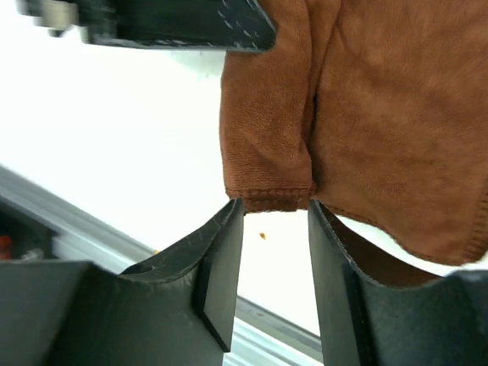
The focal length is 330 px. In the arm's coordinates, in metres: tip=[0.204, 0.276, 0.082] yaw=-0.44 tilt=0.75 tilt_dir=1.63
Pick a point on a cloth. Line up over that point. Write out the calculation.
Cloth: pixel (390, 109)
Spot straight below the gripper: (303, 186)
Error right in the image ~ 0.041 m
Error up in the image ~ 0.042 m
Image right, in the arm's axes = (cos(yaw), sin(yaw)) = (cos(-0.44), sin(-0.44)) = (0.905, -0.426)
Image up, in the arm's axes = (-sin(yaw), cos(yaw)) = (0.426, 0.905)
Move = error right * image right + error up * image up = 0.041 * (0.905, -0.426) + 0.042 * (0.426, 0.905) = (0.055, 0.021) m
Goal = tip + move = (0.204, 0.276) + (0.055, 0.021) = (0.259, 0.297) m
Length of the move = sqrt(0.055**2 + 0.021**2) = 0.059 m
Lined up before the move (within 0.02 m)? 0.059 >= 0.02, so no
